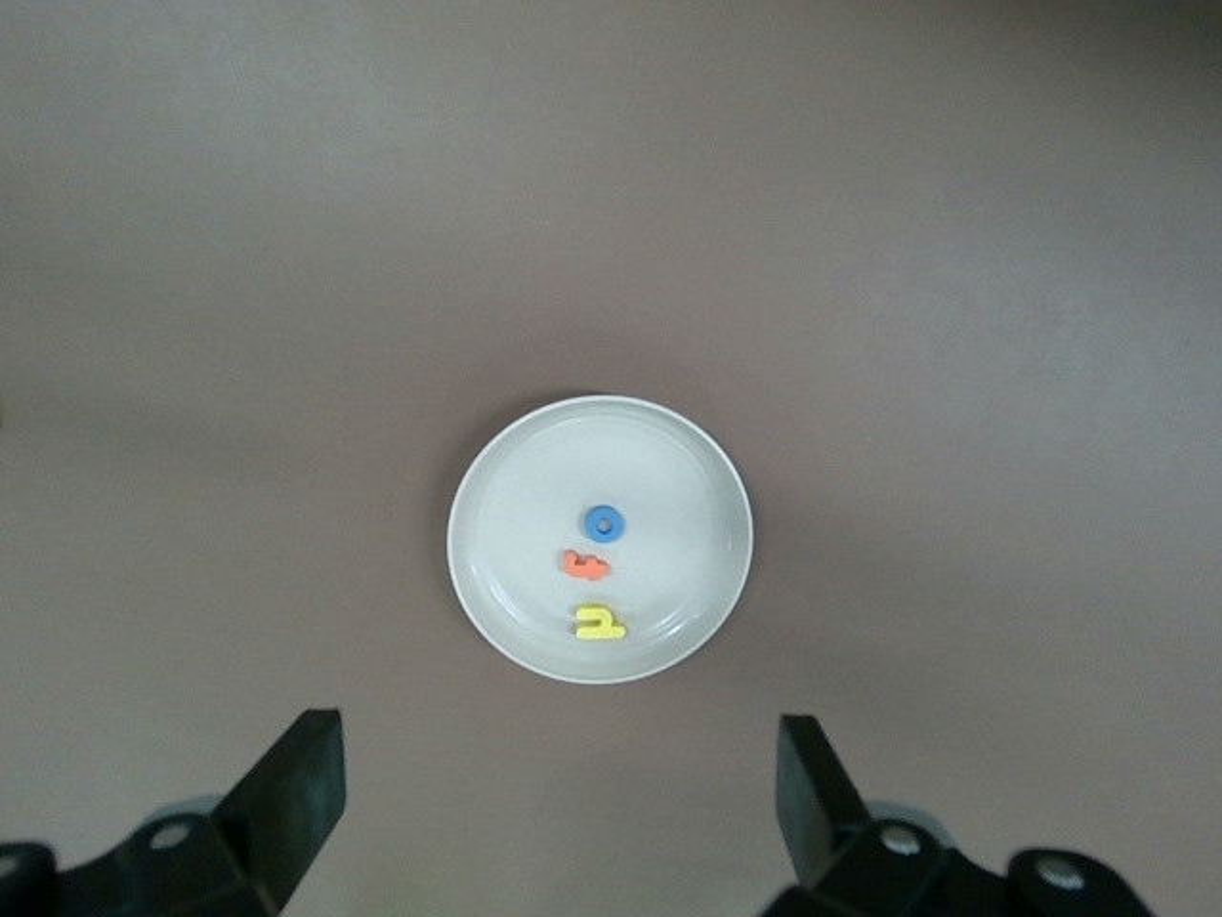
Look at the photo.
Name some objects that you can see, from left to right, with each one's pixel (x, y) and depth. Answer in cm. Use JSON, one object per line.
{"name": "white plate", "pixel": [596, 539], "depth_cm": 49.4}
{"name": "blue plastic ring", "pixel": [604, 524], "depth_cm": 49.5}

